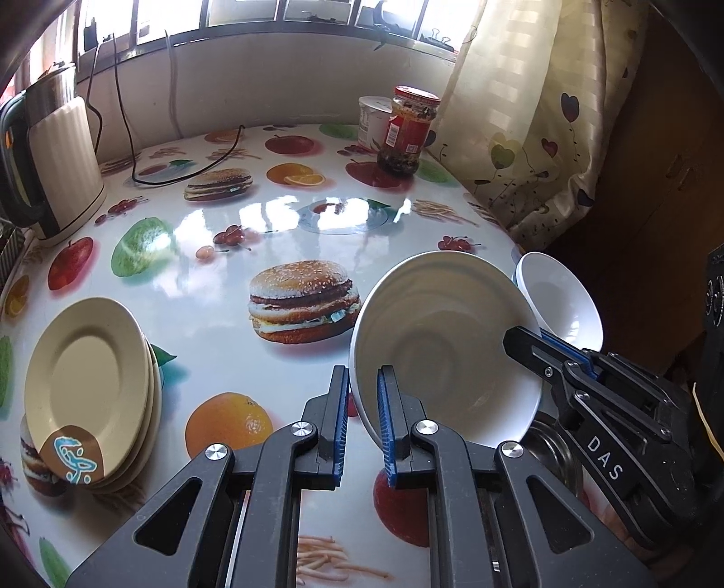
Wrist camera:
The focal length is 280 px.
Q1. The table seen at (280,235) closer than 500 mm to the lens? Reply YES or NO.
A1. YES.

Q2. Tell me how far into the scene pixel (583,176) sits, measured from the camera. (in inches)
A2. 15.4 in.

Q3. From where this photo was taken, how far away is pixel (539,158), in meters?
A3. It's about 0.458 m away.

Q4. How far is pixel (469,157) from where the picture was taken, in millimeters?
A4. I'd say 476 mm.

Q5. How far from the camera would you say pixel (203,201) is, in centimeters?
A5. The depth is 28.0 cm.

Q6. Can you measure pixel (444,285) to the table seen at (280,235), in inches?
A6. Best guess: 7.3 in.

